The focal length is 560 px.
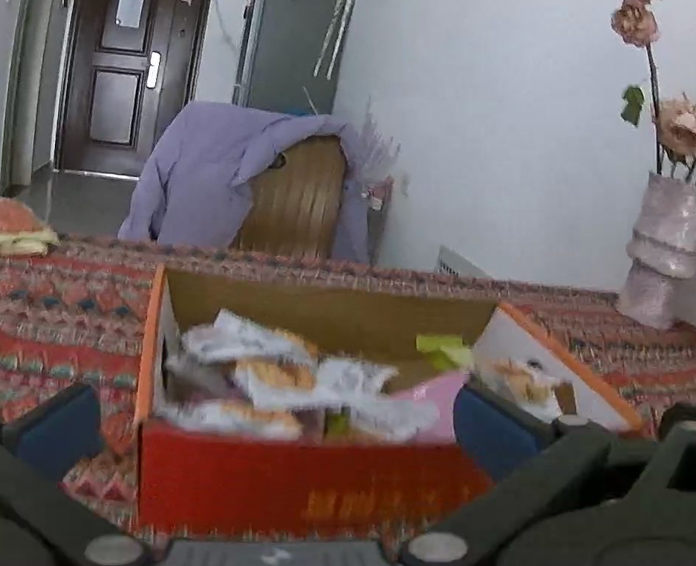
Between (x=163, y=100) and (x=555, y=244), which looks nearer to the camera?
(x=555, y=244)

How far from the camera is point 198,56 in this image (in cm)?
437.4

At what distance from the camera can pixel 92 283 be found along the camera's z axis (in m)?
0.544

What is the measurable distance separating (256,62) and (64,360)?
9.570 feet

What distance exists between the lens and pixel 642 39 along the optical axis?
26.30 inches

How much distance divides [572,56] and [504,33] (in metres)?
0.347

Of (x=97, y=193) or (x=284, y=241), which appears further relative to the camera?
(x=97, y=193)

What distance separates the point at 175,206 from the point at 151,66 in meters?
3.698

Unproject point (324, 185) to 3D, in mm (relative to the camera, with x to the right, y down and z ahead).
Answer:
(-54, -233, 1320)

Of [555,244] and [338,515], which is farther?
[555,244]

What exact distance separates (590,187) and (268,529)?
1.140m

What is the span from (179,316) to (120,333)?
2.26 inches

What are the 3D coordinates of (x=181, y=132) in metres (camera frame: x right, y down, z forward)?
(-0.390, -0.355, 1.240)

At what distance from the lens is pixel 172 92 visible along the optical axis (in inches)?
173.71

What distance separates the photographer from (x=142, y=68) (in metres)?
4.265

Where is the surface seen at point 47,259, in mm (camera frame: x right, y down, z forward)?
(-343, -24, 571)

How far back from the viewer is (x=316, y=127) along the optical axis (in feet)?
4.236

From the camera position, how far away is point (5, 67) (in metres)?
2.693

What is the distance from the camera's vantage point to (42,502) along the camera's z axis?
63mm

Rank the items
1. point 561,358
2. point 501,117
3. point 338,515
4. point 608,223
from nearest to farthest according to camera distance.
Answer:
point 338,515 < point 561,358 < point 608,223 < point 501,117

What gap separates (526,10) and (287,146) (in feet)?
2.680

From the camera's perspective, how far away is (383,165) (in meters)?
2.368

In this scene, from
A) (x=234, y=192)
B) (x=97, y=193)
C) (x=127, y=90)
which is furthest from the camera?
(x=127, y=90)
